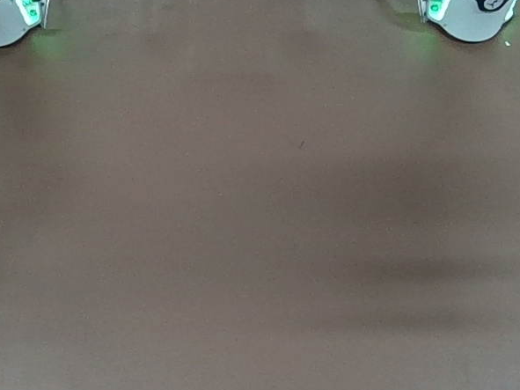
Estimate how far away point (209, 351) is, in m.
1.057
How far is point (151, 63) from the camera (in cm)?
127.4
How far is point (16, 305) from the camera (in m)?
1.090
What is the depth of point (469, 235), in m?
1.120
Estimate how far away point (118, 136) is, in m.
1.211
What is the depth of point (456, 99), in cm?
122.8
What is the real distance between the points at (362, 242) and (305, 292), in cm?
14.9
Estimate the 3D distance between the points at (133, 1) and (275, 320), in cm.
80.0
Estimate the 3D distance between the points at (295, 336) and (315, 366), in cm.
6.3
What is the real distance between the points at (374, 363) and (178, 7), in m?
0.870
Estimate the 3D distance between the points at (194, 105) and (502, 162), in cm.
64.4
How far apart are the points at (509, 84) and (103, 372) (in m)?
1.021
